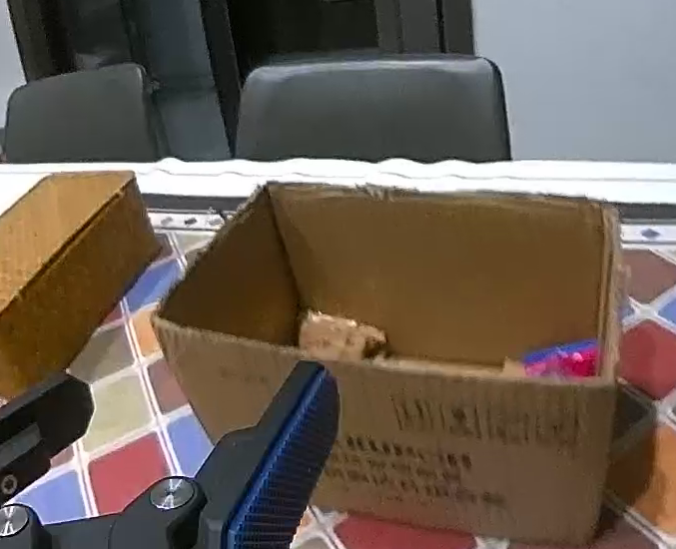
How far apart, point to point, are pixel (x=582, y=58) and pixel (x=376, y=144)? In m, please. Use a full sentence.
The distance from pixel (x=582, y=58) to pixel (x=376, y=144) is 0.784 m.
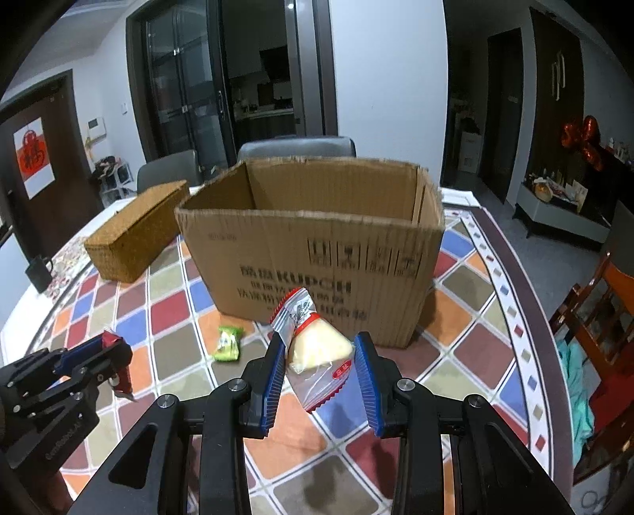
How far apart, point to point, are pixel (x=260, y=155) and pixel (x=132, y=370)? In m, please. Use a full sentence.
The distance from pixel (x=260, y=155) to pixel (x=132, y=370) is 0.647 m.
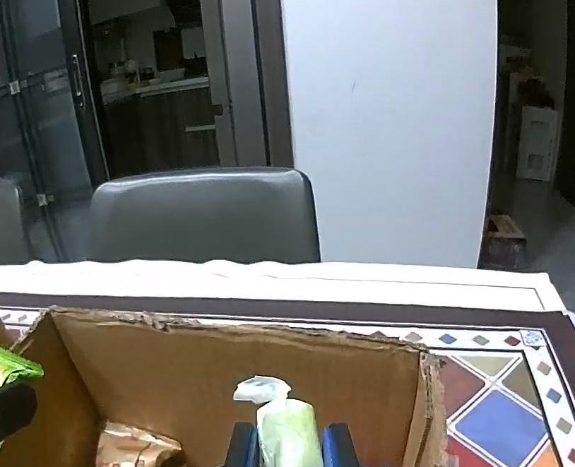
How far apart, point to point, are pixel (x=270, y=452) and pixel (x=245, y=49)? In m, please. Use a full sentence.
The distance from pixel (x=270, y=452) to pixel (x=245, y=49) is 1.368 m.
